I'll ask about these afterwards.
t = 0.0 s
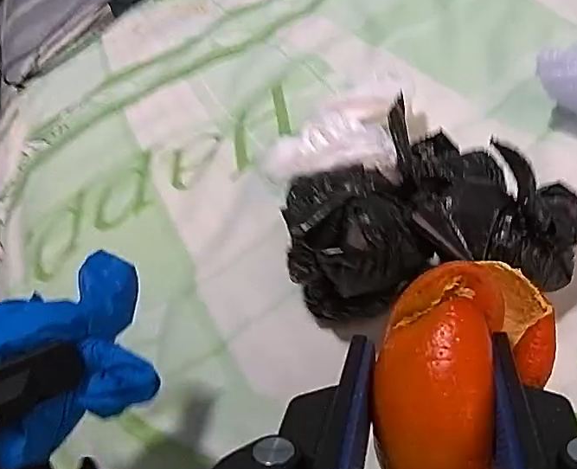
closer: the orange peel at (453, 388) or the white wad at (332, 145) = The orange peel
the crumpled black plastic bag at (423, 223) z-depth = 7.4 inches
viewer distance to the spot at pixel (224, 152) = 14.3 inches
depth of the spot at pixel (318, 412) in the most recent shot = 3.8 inches
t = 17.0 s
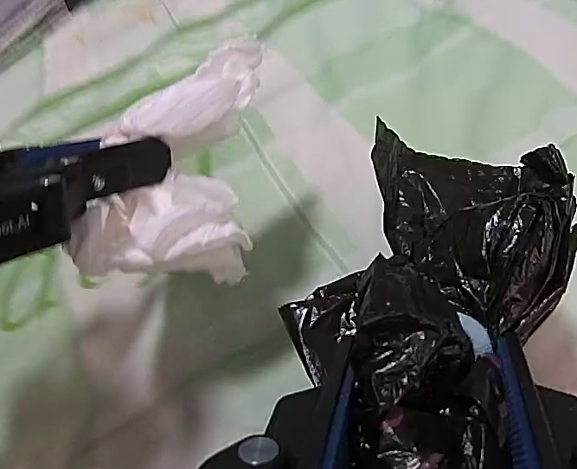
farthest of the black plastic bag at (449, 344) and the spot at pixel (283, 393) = The spot at pixel (283, 393)
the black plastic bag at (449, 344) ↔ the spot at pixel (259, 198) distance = 7.7 inches
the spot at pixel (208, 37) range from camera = 17.4 inches
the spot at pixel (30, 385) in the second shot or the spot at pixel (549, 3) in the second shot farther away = The spot at pixel (549, 3) in the second shot
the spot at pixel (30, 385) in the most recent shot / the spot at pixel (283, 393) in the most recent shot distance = 5.8 inches
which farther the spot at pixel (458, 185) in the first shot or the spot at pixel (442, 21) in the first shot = The spot at pixel (442, 21) in the first shot
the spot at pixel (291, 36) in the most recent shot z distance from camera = 15.7 inches
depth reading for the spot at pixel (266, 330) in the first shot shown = 9.5 inches
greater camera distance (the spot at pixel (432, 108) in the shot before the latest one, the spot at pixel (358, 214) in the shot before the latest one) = The spot at pixel (432, 108) in the shot before the latest one
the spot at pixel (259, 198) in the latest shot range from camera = 11.5 inches
